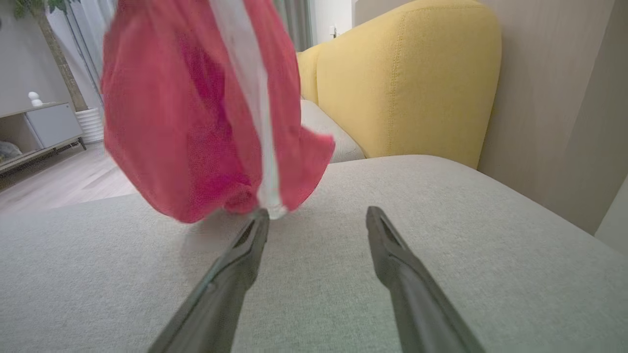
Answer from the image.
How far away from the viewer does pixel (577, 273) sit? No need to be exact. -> 0.22 m
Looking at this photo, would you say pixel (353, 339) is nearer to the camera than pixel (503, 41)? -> yep
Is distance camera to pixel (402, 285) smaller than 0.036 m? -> nope
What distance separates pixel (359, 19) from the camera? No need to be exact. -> 1.52 m
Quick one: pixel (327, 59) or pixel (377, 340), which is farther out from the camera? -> pixel (327, 59)
